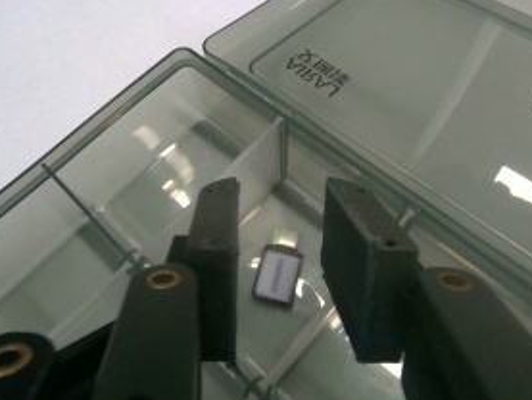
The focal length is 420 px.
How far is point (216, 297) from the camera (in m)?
0.07
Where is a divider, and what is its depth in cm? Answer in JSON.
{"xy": [260, 166], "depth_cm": 14.3}
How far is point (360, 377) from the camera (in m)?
0.14
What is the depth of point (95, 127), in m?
0.14
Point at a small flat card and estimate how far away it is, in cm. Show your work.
Pixel: (279, 277)
Endpoints: (271, 301), (285, 245)
Size in pixels = sqrt((285 - 271)^2 + (301 - 245)^2) = 58 px
True size ≈ 2.0 cm
Distance from the camera = focal length * true size / size in pixels = 420 * 2.0 / 58 = 14.5 cm
